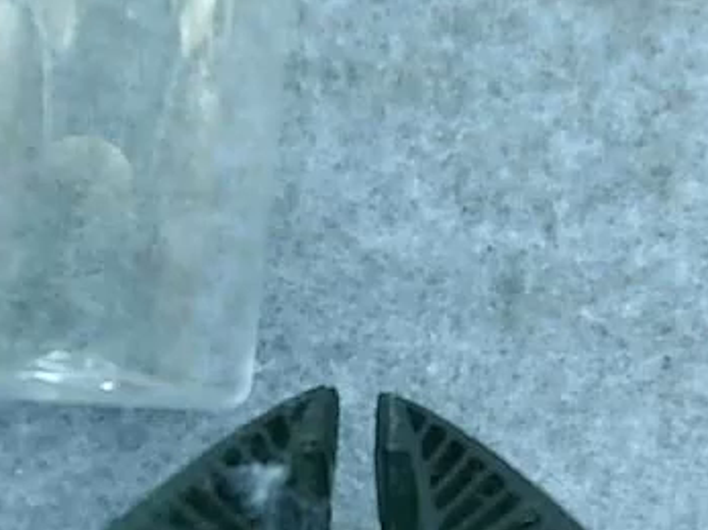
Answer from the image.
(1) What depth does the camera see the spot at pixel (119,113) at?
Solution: 13.8cm.
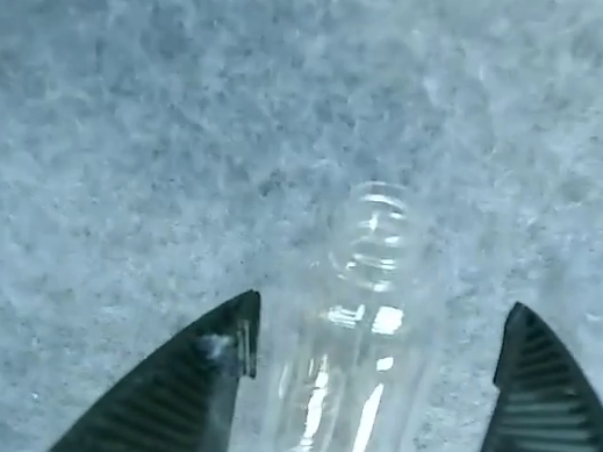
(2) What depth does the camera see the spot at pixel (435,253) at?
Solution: 14.4cm.
